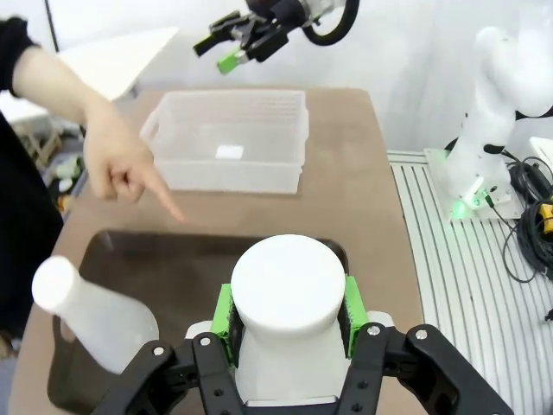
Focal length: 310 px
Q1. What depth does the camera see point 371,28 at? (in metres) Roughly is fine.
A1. Estimated at 1.24 m.

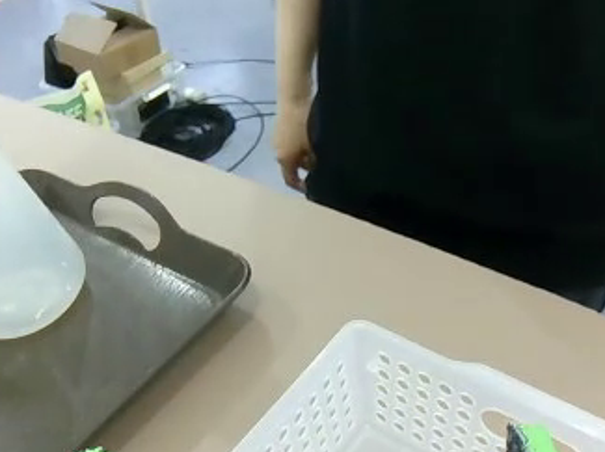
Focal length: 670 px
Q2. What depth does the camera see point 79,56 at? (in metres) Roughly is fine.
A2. Estimated at 2.16 m.

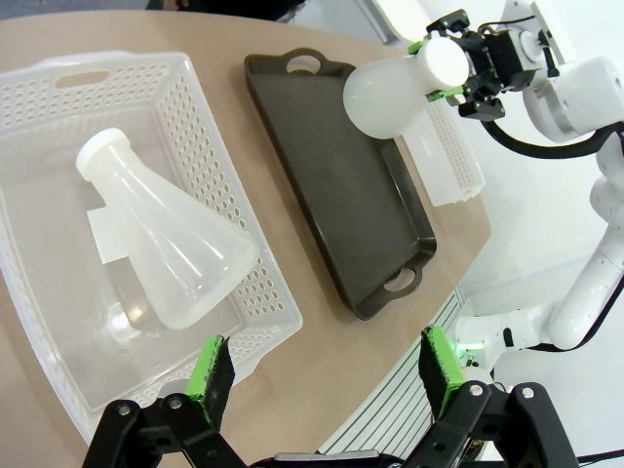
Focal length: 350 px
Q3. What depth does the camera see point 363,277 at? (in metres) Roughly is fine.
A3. Estimated at 0.51 m.

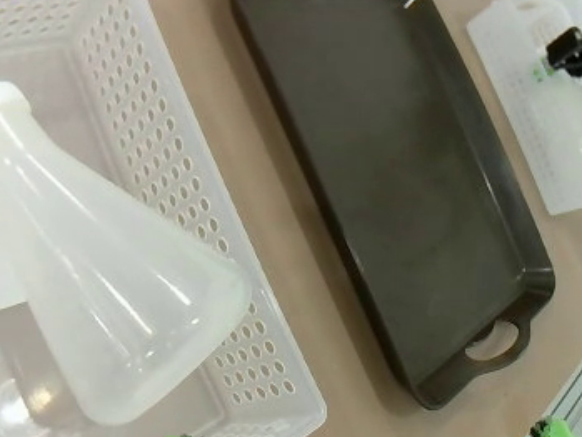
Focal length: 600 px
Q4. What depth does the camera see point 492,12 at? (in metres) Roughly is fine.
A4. Estimated at 0.69 m.

